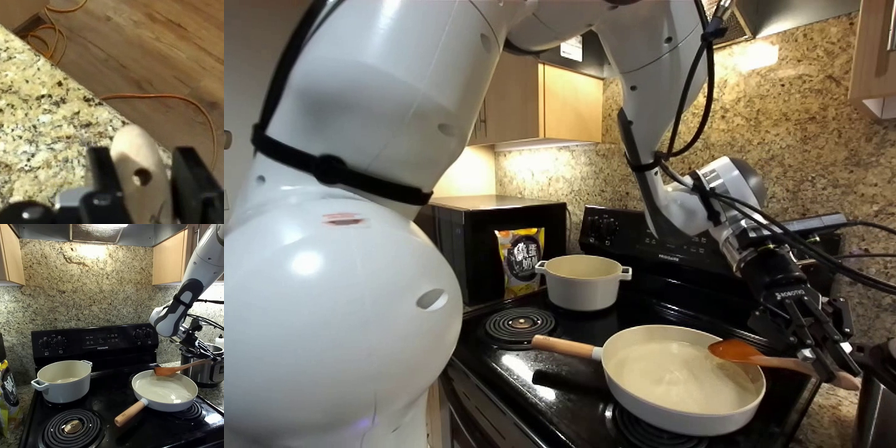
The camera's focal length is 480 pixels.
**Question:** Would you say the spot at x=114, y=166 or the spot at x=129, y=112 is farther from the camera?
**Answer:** spot at x=129, y=112

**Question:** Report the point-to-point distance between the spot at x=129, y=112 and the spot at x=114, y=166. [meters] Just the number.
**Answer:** 1.38

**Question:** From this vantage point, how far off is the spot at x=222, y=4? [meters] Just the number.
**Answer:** 1.79

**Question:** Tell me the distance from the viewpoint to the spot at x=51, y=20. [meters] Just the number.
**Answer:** 1.80

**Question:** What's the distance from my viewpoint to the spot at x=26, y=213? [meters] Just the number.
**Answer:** 0.12

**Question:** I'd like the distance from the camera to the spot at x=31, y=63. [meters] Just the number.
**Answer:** 0.52

